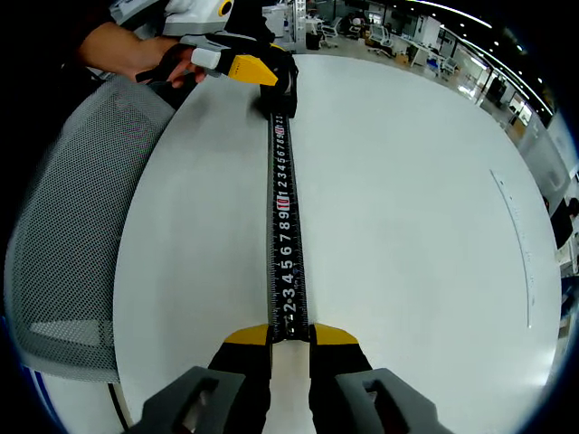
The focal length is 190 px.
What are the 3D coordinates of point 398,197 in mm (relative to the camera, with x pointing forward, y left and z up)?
(160, -102, 31)

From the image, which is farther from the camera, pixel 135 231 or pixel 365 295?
pixel 135 231

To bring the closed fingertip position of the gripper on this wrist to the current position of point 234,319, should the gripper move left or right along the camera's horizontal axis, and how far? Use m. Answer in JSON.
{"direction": "left", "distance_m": 0.045}

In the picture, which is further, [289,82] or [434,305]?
[289,82]

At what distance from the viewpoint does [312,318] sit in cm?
12.6

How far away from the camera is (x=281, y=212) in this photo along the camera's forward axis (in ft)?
0.450

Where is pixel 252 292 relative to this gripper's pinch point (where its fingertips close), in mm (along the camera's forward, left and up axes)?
(9, 32, 16)

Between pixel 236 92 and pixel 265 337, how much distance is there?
329 mm

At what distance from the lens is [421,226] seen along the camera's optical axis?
0.148 meters

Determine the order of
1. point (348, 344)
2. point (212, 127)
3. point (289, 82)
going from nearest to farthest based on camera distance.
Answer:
point (348, 344)
point (289, 82)
point (212, 127)

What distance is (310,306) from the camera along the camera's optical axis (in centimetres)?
12.9

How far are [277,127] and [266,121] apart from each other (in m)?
0.030

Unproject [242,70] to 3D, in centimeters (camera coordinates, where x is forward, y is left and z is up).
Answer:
(11.8, 4.1, 13.7)

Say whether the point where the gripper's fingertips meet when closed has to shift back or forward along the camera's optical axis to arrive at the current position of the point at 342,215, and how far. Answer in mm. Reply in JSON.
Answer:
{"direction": "forward", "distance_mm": 29}

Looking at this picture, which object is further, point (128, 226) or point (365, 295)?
point (128, 226)

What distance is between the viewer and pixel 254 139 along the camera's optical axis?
0.193 metres

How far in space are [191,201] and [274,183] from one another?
8.5 centimetres

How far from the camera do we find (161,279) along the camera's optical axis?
0.455 ft

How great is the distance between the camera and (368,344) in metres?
0.115

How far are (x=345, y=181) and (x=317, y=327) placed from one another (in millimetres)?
127

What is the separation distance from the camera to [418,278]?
131mm

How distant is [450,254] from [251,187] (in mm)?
201

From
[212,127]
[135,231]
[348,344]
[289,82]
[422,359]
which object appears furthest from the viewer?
[212,127]

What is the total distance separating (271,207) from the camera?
141 millimetres

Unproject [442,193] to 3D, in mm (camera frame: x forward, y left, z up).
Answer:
(161, -169, 41)

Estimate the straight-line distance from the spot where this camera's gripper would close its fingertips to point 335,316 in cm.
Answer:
2.8

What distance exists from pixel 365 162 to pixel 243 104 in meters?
0.187
